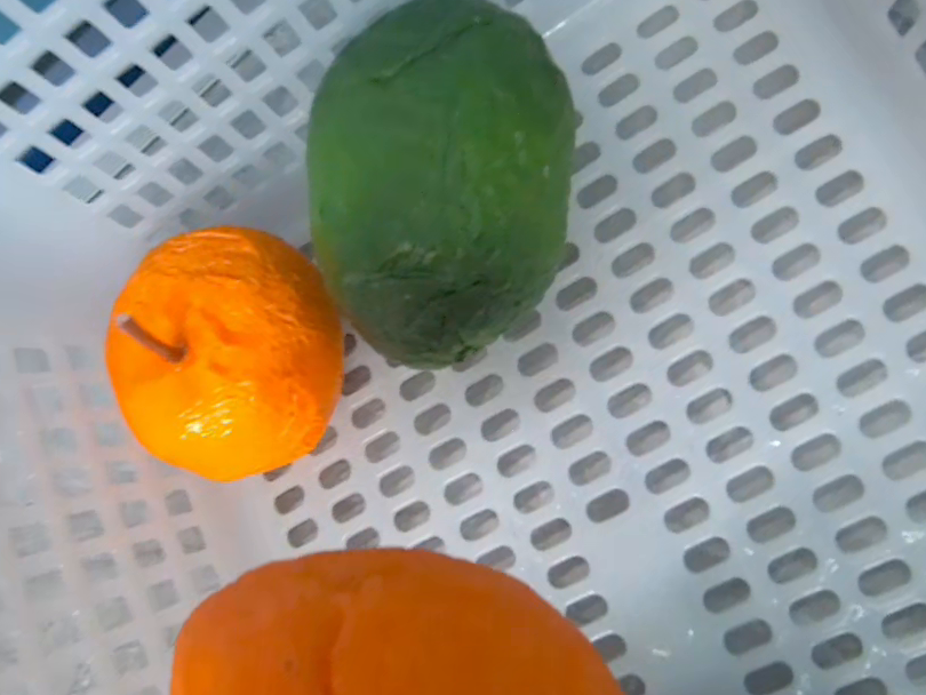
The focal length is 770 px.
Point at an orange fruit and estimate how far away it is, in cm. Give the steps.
Position in the image: (223, 335)
Endpoints: (185, 235), (266, 470)
Apparent size = sqrt((266 - 185)^2 + (470 - 235)^2) = 249 px
True size: about 5.7 cm
Depth = focal length * true size / apparent size = 770 * 5.7 / 249 = 17.6 cm
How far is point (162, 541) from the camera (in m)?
0.20
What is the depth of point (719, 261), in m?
0.19
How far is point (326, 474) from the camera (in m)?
0.21
